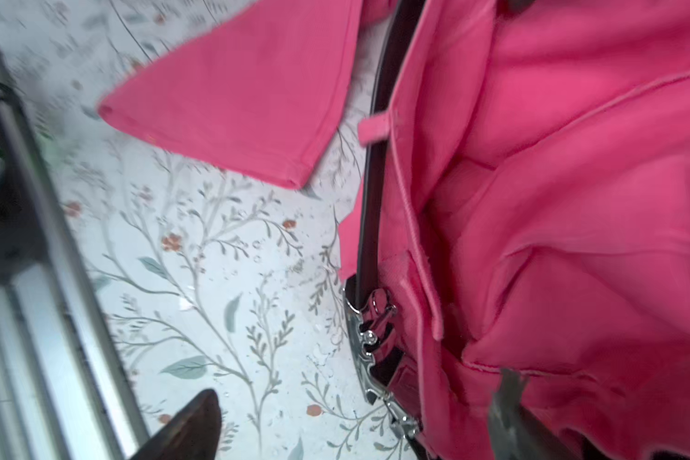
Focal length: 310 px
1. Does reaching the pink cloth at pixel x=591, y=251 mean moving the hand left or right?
right
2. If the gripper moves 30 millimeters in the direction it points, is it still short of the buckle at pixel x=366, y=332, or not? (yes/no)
yes
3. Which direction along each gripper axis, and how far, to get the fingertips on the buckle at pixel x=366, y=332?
right by 5 millimeters, down by 31 millimeters, forward by 64 millimeters
